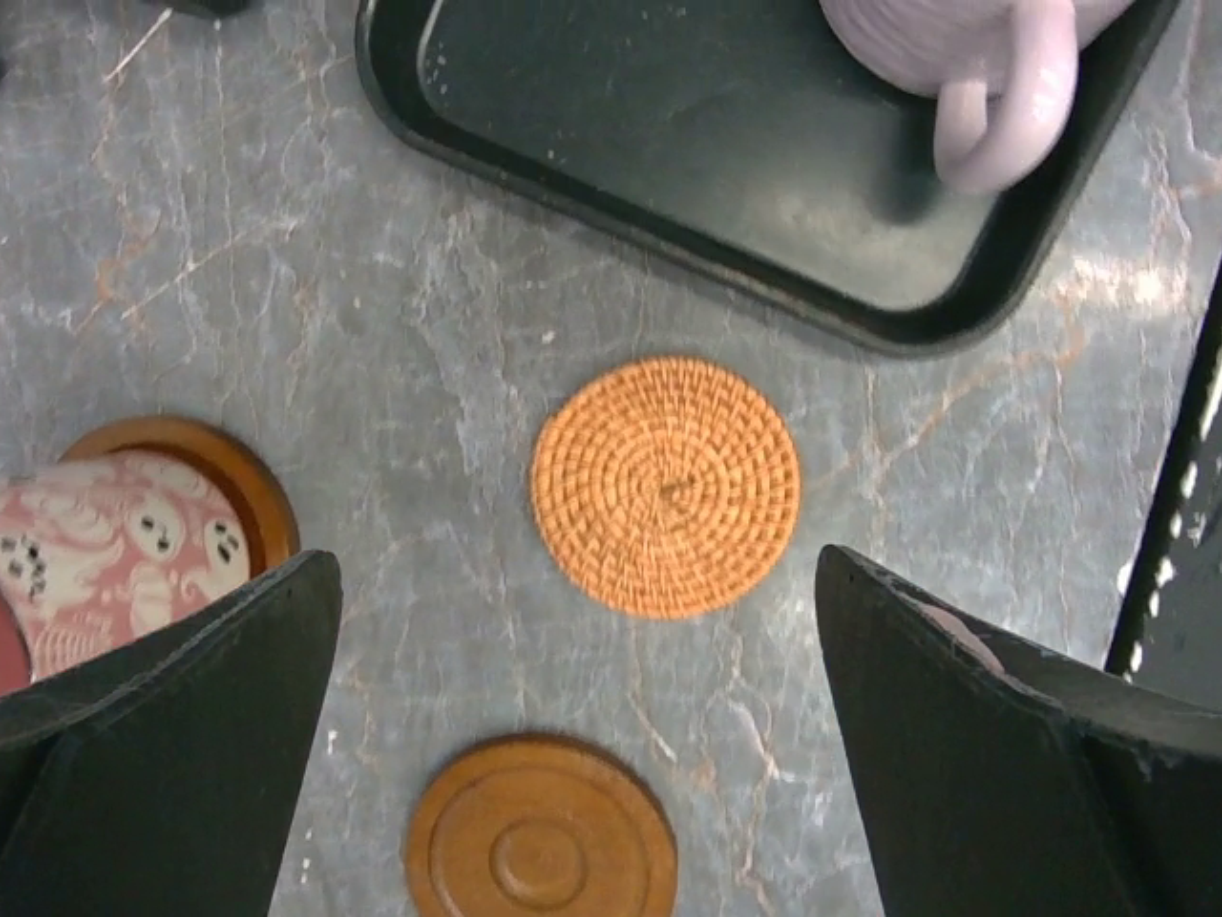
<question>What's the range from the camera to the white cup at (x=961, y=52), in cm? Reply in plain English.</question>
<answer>The distance from the camera to the white cup at (x=961, y=52) is 24.1cm.</answer>
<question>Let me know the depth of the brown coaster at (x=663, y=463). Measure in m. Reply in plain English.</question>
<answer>The estimated depth of the brown coaster at (x=663, y=463) from the camera is 0.304m.</answer>
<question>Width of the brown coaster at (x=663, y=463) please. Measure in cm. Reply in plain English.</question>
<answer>A grasp on the brown coaster at (x=663, y=463) requires a jaw opening of about 9.8cm.</answer>
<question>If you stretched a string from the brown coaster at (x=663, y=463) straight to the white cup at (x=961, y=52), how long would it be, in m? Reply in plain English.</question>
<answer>As the crow flies, the brown coaster at (x=663, y=463) to the white cup at (x=961, y=52) is 0.159m.</answer>
